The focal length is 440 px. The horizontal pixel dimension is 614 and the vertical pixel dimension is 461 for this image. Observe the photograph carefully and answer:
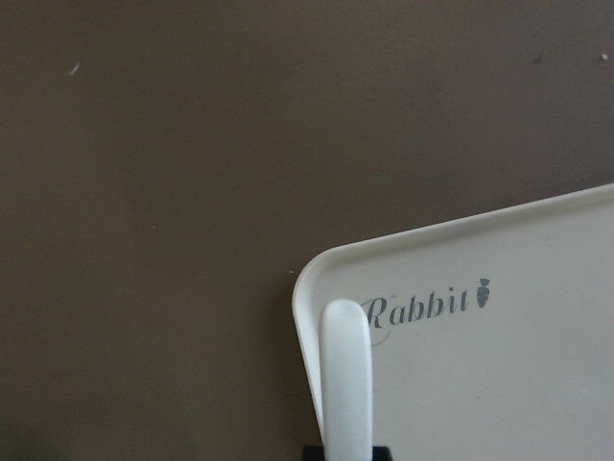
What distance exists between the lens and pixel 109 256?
0.30 m

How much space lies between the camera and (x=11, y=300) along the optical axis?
1.010ft

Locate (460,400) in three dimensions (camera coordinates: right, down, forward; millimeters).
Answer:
(90, 101, 261)

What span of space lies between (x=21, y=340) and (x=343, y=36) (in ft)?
0.98

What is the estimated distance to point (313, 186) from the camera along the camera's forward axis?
0.28 metres

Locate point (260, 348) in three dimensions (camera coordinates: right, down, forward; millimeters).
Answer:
(-30, 76, 282)

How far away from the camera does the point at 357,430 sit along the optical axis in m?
0.13

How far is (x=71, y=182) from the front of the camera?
12.03 inches

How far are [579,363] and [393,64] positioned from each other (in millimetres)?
208

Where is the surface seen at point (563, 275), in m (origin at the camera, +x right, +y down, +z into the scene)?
(0.148, 0.027, 0.257)

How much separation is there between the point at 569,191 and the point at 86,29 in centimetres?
33.4

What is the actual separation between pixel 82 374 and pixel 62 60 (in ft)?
0.71

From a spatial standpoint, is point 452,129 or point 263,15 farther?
point 263,15

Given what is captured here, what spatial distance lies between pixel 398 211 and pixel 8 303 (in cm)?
27.4

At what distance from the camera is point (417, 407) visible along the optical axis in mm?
265

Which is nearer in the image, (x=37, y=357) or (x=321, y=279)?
(x=321, y=279)

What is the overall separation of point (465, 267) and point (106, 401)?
0.25m

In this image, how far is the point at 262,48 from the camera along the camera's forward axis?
11.46 inches

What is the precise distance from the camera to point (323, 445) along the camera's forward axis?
13.5cm

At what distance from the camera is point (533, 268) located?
0.852ft
